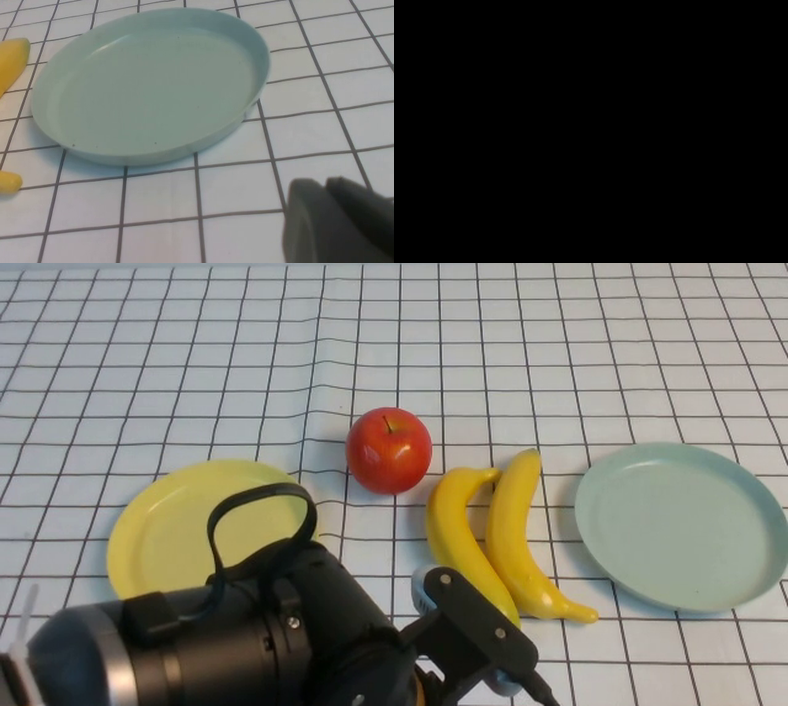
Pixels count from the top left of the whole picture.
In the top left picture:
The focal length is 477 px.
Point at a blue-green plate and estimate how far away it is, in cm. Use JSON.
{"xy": [151, 89], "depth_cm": 40.4}
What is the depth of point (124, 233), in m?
0.302
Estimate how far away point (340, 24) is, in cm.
42.4
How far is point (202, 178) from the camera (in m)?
0.323
